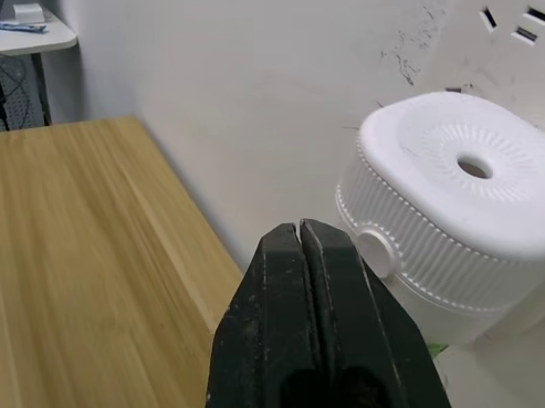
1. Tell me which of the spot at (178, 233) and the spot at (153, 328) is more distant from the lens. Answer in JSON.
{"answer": "spot at (178, 233)"}
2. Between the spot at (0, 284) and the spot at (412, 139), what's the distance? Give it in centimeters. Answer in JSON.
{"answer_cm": 38.4}
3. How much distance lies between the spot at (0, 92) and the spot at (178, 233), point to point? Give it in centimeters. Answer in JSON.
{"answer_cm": 59.1}
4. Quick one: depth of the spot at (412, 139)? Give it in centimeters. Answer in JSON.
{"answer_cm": 11.2}
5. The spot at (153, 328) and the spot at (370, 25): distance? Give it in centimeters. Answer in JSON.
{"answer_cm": 28.5}
